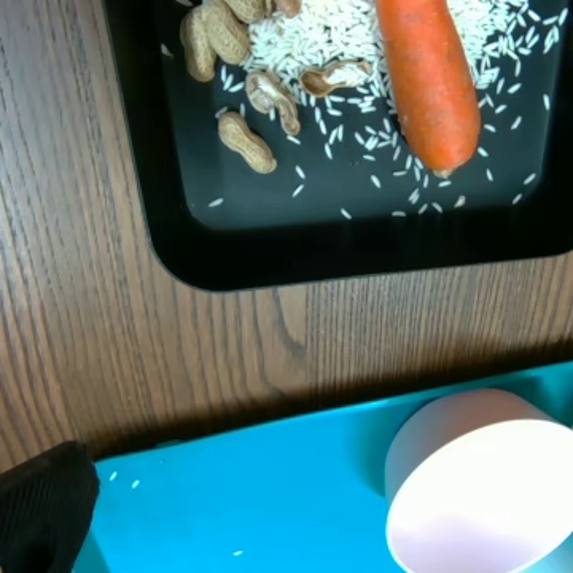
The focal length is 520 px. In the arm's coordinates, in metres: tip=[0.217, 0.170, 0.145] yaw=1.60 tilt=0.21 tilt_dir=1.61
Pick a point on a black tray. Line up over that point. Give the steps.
Black tray: at (279, 239)
Going straight down, the gripper lands at: (268, 217)
Offset right in the image: about 0.004 m
Offset up in the image: about -0.009 m
Image right, in the arm's axes = (cos(yaw), sin(yaw)) = (cos(1.60), sin(1.60)) = (-0.029, 1.000)
Image up, in the arm's axes = (-sin(yaw), cos(yaw)) = (-1.000, -0.029)
Move = offset right * image right + offset up * image up = 0.004 * (-0.029, 1.000) + (-0.009) * (-1.000, -0.029) = (0.009, 0.004) m
Target = tip + move = (0.217, 0.170) + (0.009, 0.004) = (0.226, 0.174) m
Distance to move = sqrt(0.009^2 + 0.004^2) = 0.010 m
Already lined up (within 0.02 m)? 0.010 < 0.02, so yes
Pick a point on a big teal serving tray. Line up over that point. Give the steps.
Big teal serving tray: at (253, 498)
Going straight down, the gripper lands at: (268, 217)
Offset right in the image: about -0.018 m
Offset up in the image: about -0.171 m
Image right, in the arm's axes = (cos(yaw), sin(yaw)) = (cos(1.60), sin(1.60)) = (-0.029, 1.000)
Image up, in the arm's axes = (-sin(yaw), cos(yaw)) = (-1.000, -0.029)
Move = offset right * image right + offset up * image up = -0.018 * (-0.029, 1.000) + (-0.171) * (-1.000, -0.029) = (0.172, -0.013) m
Target = tip + move = (0.217, 0.170) + (0.172, -0.013) = (0.389, 0.157) m
Distance to move = sqrt(0.172^2 + (-0.013)^2) = 0.172 m
Already lined up (within 0.02 m)? 0.172 >= 0.02, so no
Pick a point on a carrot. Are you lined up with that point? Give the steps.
Carrot: at (430, 74)
Going straight down, the gripper lands at: (268, 217)
Offset right in the image: about 0.059 m
Offset up in the image: about 0.060 m
Image right, in the arm's axes = (cos(yaw), sin(yaw)) = (cos(1.60), sin(1.60)) = (-0.029, 1.000)
Image up, in the arm's axes = (-sin(yaw), cos(yaw)) = (-1.000, -0.029)
Move = offset right * image right + offset up * image up = 0.059 * (-0.029, 1.000) + 0.060 * (-1.000, -0.029) = (-0.062, 0.057) m
Target = tip + move = (0.217, 0.170) + (-0.062, 0.057) = (0.155, 0.227) m
Distance to move = sqrt((-0.062)^2 + 0.057^2) = 0.084 m
Lined up (within 0.02 m)? 0.084 >= 0.02, so no
